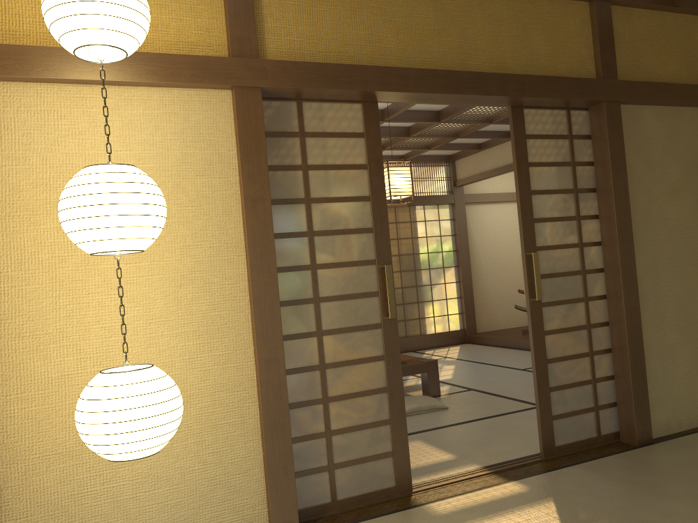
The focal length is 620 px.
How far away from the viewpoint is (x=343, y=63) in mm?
3339

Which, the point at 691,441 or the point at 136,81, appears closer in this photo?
the point at 136,81

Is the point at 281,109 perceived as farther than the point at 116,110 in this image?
Yes

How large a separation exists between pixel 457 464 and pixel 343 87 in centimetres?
239

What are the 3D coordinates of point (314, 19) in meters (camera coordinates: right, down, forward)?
(-0.18, -1.28, 3.28)

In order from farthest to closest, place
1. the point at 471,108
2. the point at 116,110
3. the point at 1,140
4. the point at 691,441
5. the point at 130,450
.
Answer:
the point at 471,108 → the point at 691,441 → the point at 116,110 → the point at 1,140 → the point at 130,450

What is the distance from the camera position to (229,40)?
3.05 m

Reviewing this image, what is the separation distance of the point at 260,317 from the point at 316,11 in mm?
1646

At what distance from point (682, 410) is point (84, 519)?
3.73 meters

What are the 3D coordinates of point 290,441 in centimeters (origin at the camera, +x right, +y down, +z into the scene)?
(-29, 89, 306)

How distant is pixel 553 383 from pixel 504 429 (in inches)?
31.9

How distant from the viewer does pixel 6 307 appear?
2.66 meters

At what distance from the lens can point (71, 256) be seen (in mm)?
2763

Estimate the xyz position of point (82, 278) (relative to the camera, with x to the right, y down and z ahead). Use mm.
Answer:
(-1194, 77, 2776)

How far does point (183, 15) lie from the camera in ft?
9.90

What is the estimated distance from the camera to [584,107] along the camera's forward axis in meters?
4.10

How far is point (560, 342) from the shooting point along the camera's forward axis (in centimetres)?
398

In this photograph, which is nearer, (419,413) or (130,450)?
(130,450)

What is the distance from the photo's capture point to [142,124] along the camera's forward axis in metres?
2.91

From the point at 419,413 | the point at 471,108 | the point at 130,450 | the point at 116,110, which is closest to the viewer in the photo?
the point at 130,450

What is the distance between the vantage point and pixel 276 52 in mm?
3192

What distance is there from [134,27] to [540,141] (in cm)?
270

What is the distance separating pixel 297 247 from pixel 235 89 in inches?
34.0
